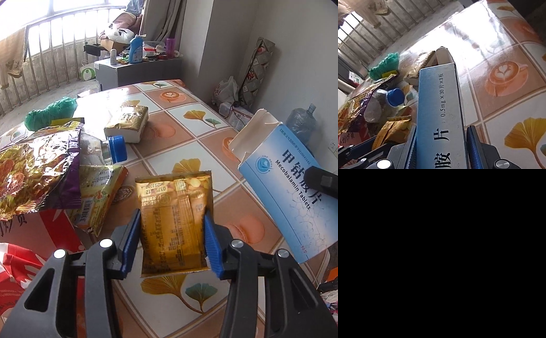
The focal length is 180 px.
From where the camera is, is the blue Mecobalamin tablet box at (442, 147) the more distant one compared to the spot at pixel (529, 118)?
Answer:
No
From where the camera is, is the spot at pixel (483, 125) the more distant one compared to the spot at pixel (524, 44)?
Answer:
No
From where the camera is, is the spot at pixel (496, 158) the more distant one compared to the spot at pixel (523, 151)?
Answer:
No
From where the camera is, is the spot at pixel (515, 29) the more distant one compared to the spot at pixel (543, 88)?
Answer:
Yes
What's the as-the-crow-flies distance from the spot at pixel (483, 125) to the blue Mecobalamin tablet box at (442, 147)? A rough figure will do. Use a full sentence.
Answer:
The direct distance between the spot at pixel (483, 125) and the blue Mecobalamin tablet box at (442, 147) works out to 5 in.
